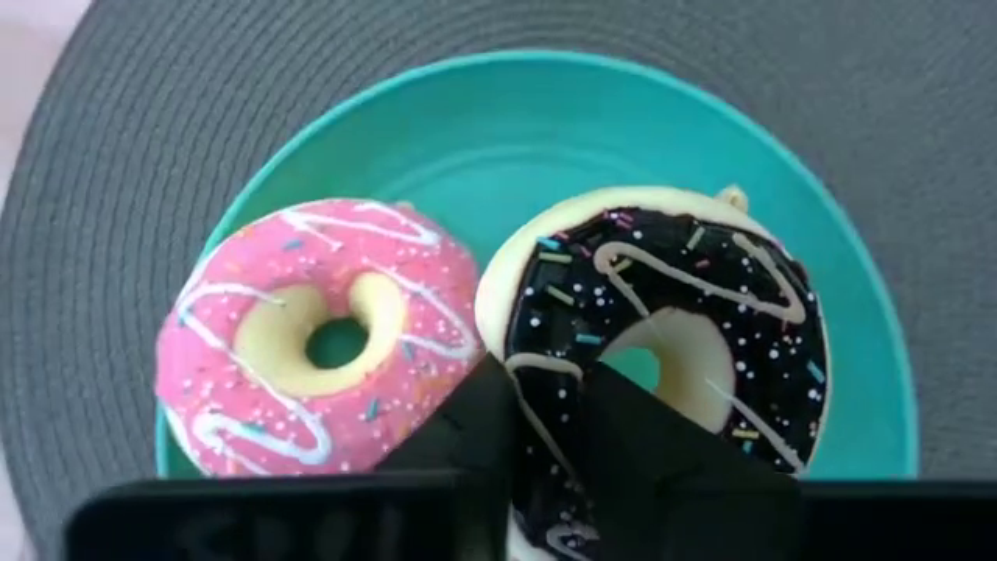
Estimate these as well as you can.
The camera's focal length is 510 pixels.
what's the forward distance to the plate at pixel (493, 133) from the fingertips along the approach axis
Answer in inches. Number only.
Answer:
2.8
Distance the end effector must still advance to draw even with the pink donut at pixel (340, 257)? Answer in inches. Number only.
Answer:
1.1
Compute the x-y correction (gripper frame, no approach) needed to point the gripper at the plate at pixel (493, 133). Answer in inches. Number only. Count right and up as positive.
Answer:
-0.5, 1.8
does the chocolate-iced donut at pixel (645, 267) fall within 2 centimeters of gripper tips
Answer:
No
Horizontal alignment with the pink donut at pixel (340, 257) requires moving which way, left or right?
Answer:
left
